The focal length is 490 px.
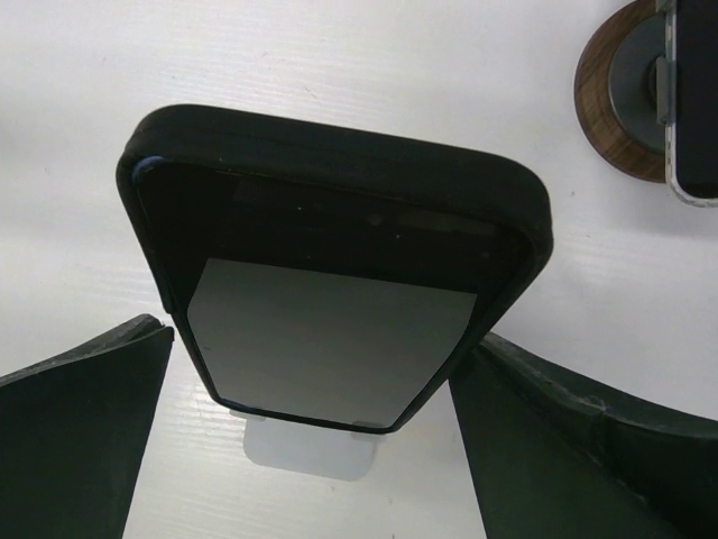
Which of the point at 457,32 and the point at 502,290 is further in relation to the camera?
the point at 457,32

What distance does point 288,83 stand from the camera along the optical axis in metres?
0.249

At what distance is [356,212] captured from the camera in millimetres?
77

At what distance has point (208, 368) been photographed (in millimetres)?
149

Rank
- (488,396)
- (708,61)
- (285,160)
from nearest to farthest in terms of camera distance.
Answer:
(285,160) → (488,396) → (708,61)

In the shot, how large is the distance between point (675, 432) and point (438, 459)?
0.204m

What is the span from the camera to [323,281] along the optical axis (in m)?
0.096

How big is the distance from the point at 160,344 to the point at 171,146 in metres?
0.083

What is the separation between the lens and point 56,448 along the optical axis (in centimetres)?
8.0

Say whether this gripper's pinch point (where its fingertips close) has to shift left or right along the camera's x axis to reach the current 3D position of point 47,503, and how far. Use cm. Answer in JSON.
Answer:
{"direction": "left", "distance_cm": 3.6}

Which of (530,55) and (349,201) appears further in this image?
(530,55)

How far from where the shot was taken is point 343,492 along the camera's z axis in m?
0.254

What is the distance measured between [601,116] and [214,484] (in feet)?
0.895

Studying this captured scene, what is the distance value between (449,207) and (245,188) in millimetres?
32

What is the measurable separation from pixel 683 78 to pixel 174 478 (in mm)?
294

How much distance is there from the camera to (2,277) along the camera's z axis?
244 millimetres

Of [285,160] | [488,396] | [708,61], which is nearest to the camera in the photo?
[285,160]

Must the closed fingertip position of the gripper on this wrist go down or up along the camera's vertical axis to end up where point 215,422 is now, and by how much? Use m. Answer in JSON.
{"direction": "down", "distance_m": 0.064}

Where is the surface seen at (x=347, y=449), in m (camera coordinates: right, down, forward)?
(-0.007, 0.092, 0.248)

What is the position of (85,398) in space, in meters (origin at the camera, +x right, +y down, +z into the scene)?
(-0.054, 0.025, 0.091)

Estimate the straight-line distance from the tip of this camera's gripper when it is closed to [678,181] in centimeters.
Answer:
15.5

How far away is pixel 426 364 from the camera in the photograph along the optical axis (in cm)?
12.5

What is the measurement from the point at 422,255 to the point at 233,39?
215 mm

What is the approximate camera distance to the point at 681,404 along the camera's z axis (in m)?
0.261

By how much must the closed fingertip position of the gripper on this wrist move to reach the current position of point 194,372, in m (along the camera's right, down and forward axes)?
(-0.070, 0.037, 0.101)

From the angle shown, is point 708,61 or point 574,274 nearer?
point 708,61

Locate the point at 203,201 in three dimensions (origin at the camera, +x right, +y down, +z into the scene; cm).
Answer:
(-2.6, -1.1, 7.8)
